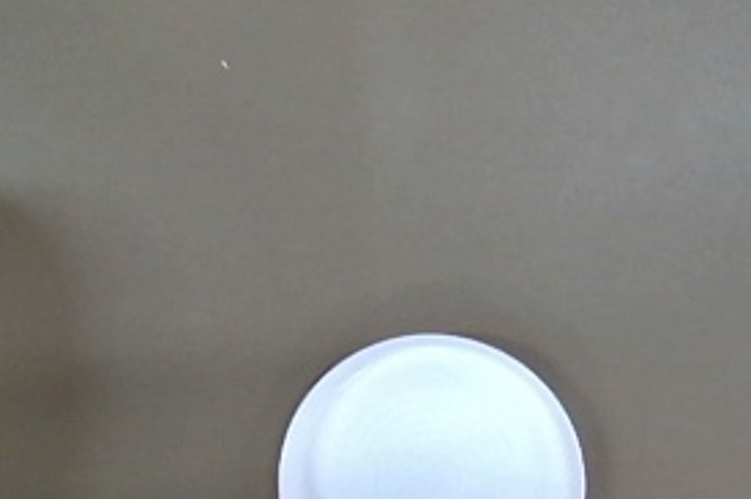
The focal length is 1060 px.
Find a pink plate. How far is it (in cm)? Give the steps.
Location: (435, 467)
Edges: (279, 484), (585, 484)
Span in pixels = 585 − 279 = 306 px
Physical span ≈ 18.3 cm
Distance = focal length × physical span ÷ span in pixels = 1060 × 18.3 ÷ 306 = 63.4 cm
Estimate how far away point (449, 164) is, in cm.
63.0
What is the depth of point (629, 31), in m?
0.619
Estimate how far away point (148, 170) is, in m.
0.634
